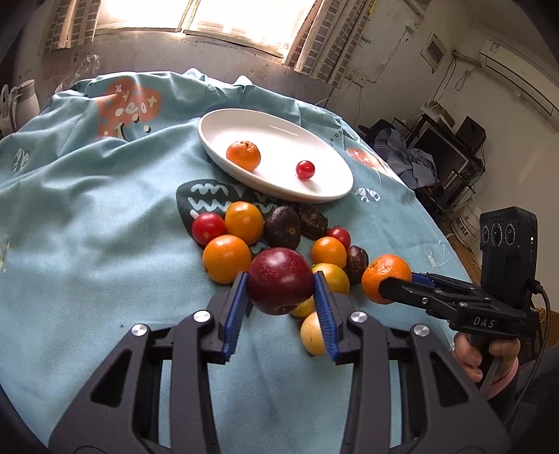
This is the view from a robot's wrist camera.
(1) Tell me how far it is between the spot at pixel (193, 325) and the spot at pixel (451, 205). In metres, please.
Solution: Roughly 1.489 metres
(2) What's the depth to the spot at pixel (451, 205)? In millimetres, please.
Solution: Roughly 1036 millimetres
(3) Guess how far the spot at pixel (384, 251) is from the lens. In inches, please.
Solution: Roughly 11.0 inches
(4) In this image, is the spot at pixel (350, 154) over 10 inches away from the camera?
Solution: Yes
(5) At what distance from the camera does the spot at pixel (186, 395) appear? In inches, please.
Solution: Roughly 1.6 inches
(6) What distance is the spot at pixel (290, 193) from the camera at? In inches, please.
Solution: Roughly 9.0 inches
